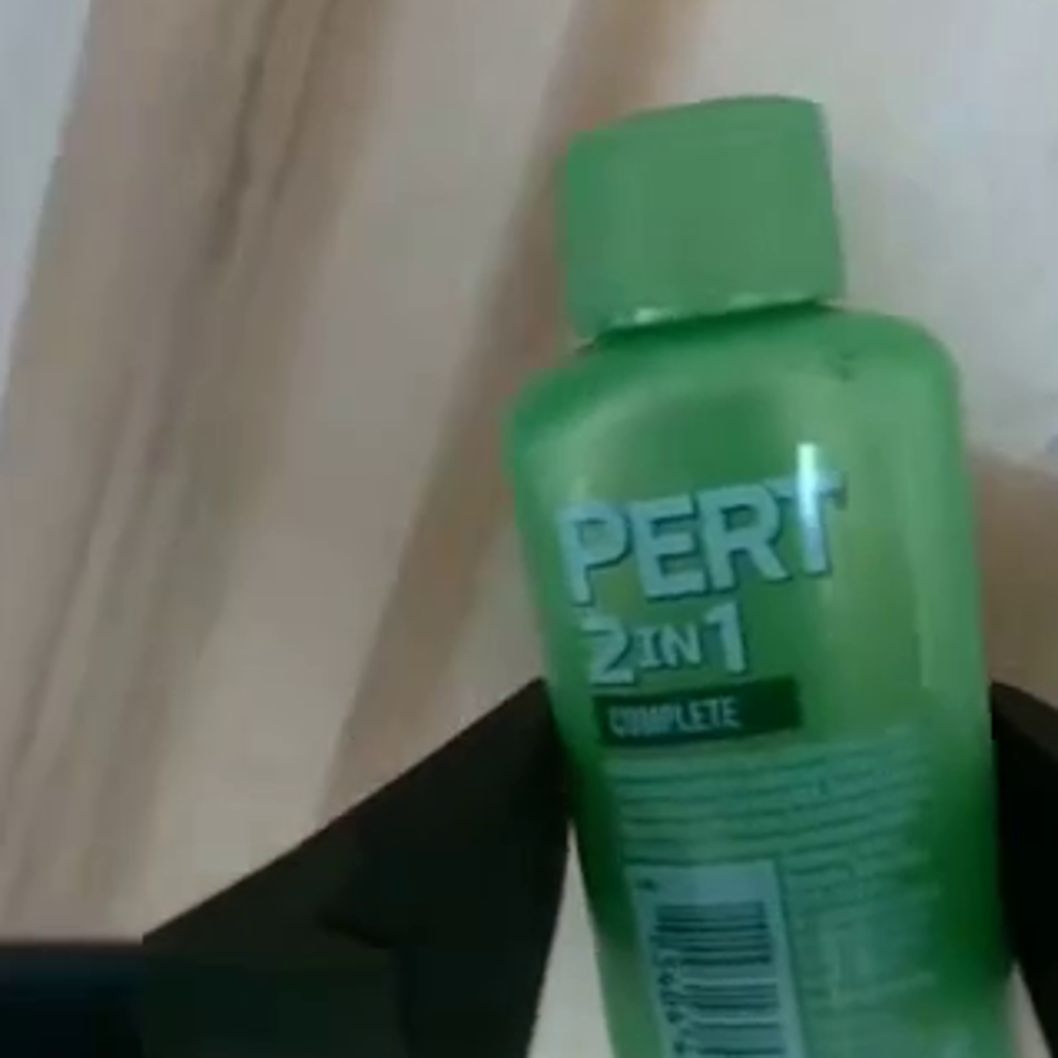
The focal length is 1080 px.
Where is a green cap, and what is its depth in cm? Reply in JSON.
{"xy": [698, 194], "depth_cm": 7.5}
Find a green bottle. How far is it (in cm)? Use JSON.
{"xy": [734, 442], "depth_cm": 7.4}
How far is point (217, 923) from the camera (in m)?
0.060
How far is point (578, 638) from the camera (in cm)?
7.9
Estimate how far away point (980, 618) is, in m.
0.085
